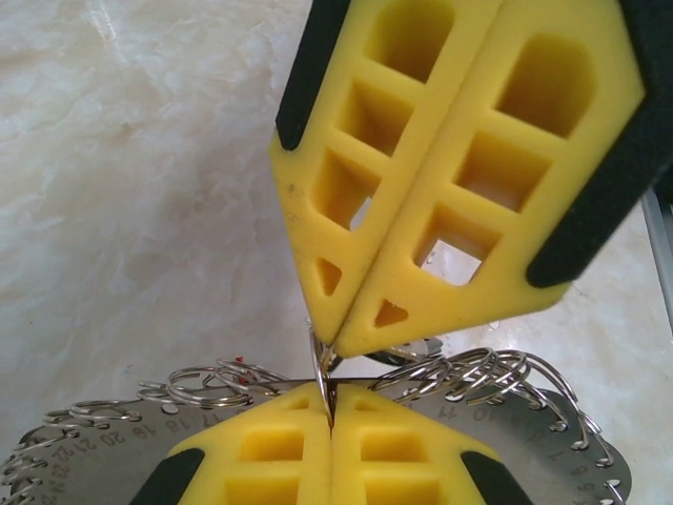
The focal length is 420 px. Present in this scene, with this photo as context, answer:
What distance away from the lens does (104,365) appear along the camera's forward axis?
0.200 meters

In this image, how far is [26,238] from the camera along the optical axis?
236 mm

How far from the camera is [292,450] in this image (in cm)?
7.3

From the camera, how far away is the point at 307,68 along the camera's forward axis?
0.064m

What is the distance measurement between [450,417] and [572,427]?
3.3 centimetres

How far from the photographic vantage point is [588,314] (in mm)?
231

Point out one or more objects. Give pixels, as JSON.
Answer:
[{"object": "keyring", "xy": [495, 374]}]

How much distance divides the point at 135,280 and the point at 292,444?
0.184 m

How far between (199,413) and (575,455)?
100 millimetres

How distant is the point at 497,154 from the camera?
0.057m

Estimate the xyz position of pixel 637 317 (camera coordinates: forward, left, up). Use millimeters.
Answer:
(232, -175, -35)

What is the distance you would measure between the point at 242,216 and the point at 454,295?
0.208 metres

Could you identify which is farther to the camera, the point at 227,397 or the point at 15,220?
the point at 15,220

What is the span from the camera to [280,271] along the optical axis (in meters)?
0.235

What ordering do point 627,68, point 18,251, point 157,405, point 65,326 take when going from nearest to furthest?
point 627,68
point 157,405
point 65,326
point 18,251

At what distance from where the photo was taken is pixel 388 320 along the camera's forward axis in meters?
0.069

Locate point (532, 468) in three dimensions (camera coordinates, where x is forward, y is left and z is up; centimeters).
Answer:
(11.3, -5.6, -5.9)

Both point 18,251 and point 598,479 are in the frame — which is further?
point 18,251
